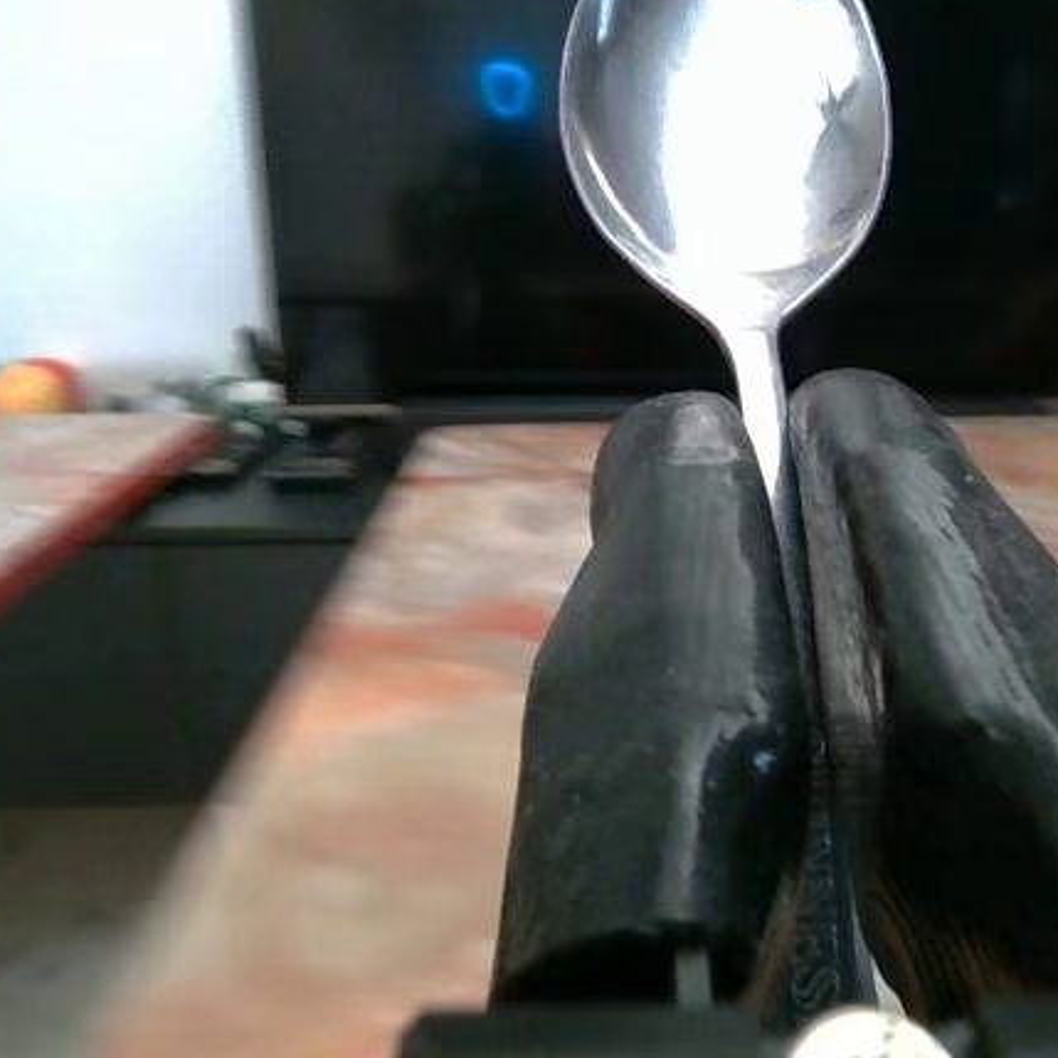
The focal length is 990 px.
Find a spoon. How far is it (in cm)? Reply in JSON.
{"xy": [731, 90], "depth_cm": 11.8}
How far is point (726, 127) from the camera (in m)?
0.12
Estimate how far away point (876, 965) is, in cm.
7.0
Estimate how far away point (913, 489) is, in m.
0.07
